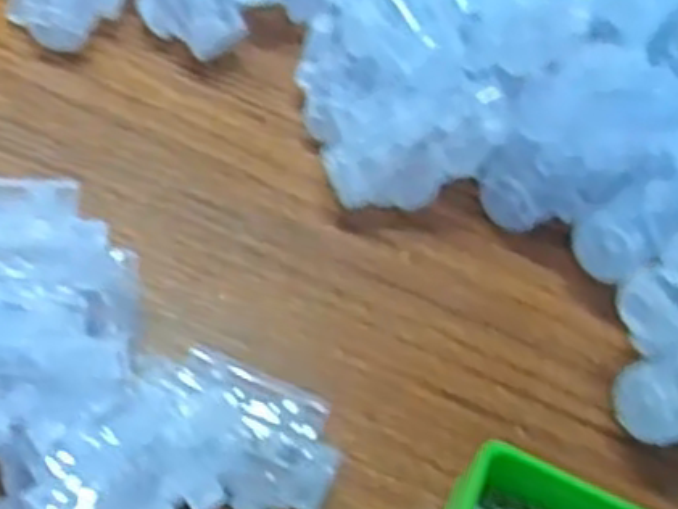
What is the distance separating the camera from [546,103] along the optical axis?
0.404m

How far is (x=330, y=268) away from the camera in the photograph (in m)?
0.415

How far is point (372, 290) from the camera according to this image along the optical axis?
41.6 cm

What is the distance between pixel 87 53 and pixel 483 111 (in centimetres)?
16.4

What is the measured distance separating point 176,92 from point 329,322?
0.390 ft

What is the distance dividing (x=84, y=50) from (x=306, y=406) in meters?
0.189

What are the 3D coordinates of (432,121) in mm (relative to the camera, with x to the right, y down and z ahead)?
(32, -48, 407)

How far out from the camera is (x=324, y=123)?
0.430m

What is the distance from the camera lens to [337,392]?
1.297 ft

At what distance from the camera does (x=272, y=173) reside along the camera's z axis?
17.02 inches

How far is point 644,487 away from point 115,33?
27.7cm

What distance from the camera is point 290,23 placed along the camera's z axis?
0.472m

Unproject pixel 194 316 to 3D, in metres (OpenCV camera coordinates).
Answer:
(-0.055, 0.023, 0.394)

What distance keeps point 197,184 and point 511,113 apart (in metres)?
0.121

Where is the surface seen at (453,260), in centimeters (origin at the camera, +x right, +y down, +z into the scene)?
(4.3, 0.3, 43.0)

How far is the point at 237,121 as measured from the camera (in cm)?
43.9

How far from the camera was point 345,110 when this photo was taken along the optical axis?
1.394ft

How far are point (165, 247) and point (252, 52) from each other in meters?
0.104
